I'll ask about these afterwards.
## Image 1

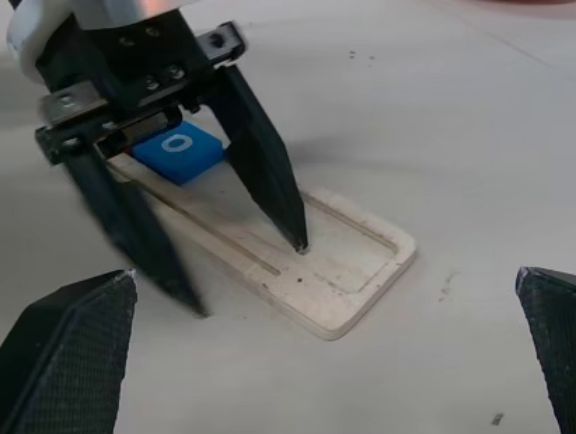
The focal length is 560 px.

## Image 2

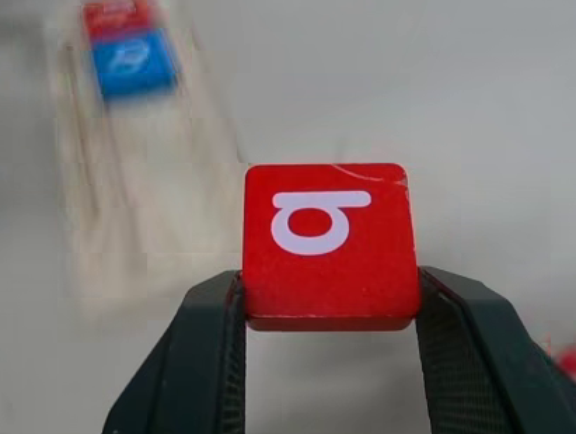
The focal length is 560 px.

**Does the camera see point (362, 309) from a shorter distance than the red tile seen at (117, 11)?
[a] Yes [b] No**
a

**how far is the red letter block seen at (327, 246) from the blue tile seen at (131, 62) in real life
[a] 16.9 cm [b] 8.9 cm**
a

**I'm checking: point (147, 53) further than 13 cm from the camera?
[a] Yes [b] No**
a

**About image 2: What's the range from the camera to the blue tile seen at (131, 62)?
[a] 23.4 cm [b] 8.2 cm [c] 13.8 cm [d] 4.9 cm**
a

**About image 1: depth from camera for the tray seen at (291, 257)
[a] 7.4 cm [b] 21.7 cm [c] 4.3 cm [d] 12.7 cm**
b

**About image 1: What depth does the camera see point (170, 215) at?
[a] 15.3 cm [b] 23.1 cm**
b

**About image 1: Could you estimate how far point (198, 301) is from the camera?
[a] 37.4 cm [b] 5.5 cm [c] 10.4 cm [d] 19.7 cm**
d

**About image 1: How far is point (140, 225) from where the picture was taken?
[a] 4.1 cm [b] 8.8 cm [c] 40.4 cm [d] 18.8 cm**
d

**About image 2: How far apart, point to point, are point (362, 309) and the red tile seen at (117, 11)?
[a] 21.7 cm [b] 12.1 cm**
a

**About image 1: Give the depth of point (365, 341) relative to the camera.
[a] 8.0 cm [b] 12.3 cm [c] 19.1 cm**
c

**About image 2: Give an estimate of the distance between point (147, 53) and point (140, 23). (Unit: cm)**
2.2 cm

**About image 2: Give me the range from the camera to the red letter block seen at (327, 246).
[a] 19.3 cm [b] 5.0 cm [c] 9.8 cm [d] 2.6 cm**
c

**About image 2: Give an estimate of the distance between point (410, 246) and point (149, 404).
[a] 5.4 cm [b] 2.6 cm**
a

